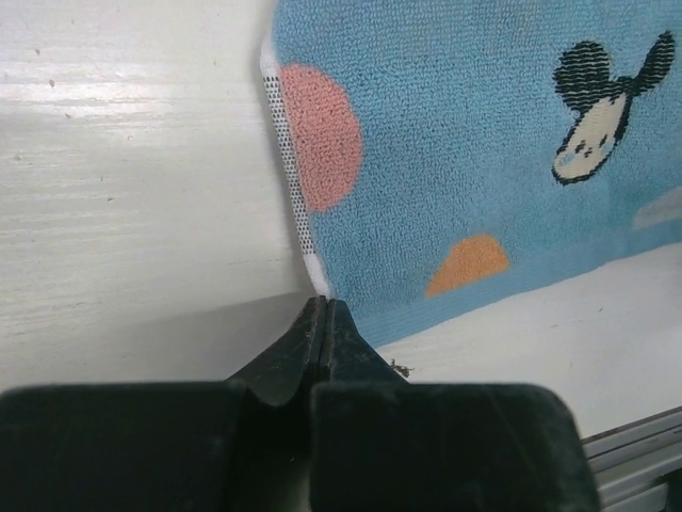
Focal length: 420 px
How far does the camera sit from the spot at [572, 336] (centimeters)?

21.2 cm

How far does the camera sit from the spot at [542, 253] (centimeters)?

18.6 cm

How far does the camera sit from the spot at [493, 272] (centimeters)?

18.0 cm

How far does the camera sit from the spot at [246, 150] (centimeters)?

13.9 cm

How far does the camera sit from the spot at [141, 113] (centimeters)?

12.6 cm

